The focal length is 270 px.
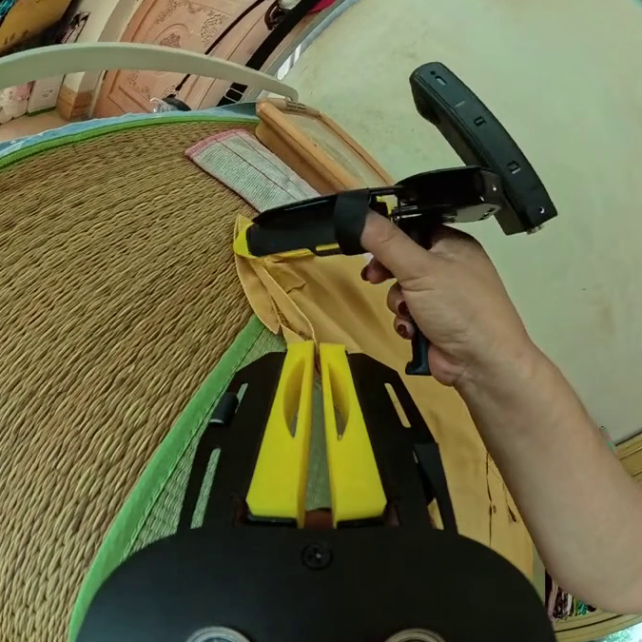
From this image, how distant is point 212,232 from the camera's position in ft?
1.35

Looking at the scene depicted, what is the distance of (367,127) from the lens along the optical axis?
3.377ft

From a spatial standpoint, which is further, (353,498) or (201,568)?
(353,498)

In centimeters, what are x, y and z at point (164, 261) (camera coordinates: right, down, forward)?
(-21.2, -8.6, 32.4)

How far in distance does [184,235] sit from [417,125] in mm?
1135

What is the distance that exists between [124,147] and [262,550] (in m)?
0.59

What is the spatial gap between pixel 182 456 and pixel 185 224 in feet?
1.10

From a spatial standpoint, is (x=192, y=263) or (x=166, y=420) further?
(x=192, y=263)

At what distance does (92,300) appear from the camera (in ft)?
0.76

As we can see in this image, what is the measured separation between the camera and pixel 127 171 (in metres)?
0.34

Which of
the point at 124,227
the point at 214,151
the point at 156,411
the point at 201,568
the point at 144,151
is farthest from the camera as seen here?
the point at 214,151

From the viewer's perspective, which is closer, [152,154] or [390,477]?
[390,477]

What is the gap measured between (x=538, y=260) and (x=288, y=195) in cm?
111.4

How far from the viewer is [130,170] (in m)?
0.34

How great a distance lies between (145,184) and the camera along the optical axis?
35.5 centimetres

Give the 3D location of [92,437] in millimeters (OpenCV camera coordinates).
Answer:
(-211, 99, 174)

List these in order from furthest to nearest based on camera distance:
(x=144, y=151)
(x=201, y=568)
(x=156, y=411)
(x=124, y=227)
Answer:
(x=144, y=151) > (x=124, y=227) > (x=156, y=411) > (x=201, y=568)

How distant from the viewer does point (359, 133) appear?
3.439 ft

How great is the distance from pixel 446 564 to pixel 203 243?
0.45 metres

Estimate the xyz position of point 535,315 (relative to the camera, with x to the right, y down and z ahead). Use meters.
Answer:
(1.082, -0.061, 1.096)

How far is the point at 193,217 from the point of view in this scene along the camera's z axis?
1.303 ft

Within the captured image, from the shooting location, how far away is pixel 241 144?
55.5 centimetres

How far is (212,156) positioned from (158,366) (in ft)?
1.47
